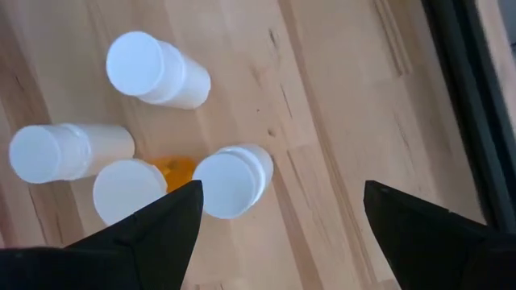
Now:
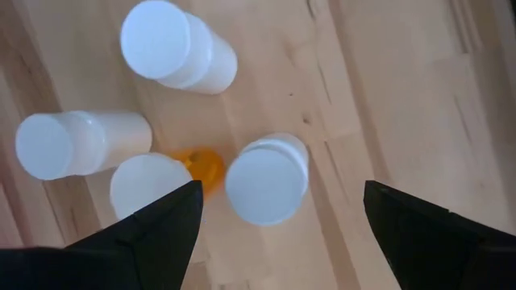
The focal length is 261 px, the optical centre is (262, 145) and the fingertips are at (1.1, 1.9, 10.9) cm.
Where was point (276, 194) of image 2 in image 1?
[235, 192]
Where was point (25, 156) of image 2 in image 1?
[17, 162]
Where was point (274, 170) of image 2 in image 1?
[233, 172]
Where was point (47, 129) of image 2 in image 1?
[39, 138]
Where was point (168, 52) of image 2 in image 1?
[147, 74]
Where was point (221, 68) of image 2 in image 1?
[194, 87]
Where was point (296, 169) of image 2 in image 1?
[251, 171]
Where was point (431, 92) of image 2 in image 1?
[374, 108]
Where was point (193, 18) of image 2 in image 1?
[168, 46]
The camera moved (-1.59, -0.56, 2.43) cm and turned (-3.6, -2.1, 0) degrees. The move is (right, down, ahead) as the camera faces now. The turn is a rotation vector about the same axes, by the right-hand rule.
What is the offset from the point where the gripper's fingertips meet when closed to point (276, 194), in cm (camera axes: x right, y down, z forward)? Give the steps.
Match in image 1: (235, 192)
Lens distortion: small
Corrected for the turn = (235, 192) rotated by (3.6, 2.1, 0) degrees = (245, 175)
Disparity in x = 245 − 276 = -31 px
Pixels from centre = 245 − 262 = -17 px
Depth = (focal length × move right − pixels from centre × move ahead) ÷ disparity = (261 × (-1.59) − (-17) × 2.43) ÷ (-31) = (-414.99 − (-41.31)) ÷ (-31) = -373.68 ÷ (-31) = 12.1 cm
Right of the camera = (x − centre x) × depth ÷ focal length = (276 − 262) × 12.1 ÷ 261 = 0.6 cm
Down from the camera = (y − centre y) × depth ÷ focal length = (194 − 145) × 12.1 ÷ 261 = 2.3 cm
From the fingertips = (right, down, depth) − fingertips = (0.6, 2.3, 12.1) − (1.1, 1.9, 10.9) = (-0.5, 0.4, 1.2) cm
Between the fingers? maybe
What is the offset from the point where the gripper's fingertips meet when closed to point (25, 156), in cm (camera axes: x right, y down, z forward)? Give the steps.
Match in image 1: (17, 162)
Lens distortion: small
Corrected for the turn = (17, 162) rotated by (3.6, 2.1, 0) degrees = (35, 145)
Disparity in y = 145 − 156 = -11 px
Pixels from centre = 145 − 145 = 0 px
Depth = (focal length × move down − pixels from centre × move ahead) ÷ disparity = (261 × (-0.56) − 0 × 2.43) ÷ (-11) = (-146.16 − 0) ÷ (-11) = -146.16 ÷ (-11) = 13.3 cm
Right of the camera ≈ -12.3 cm
Down from the camera ≈ 0.6 cm
From the fingertips = (right, down, depth) − fingertips = (-12.3, 0.6, 13.3) − (1.1, 1.9, 10.9) = (-13.4, -1.3, 2.4) cm
Between the fingers? no
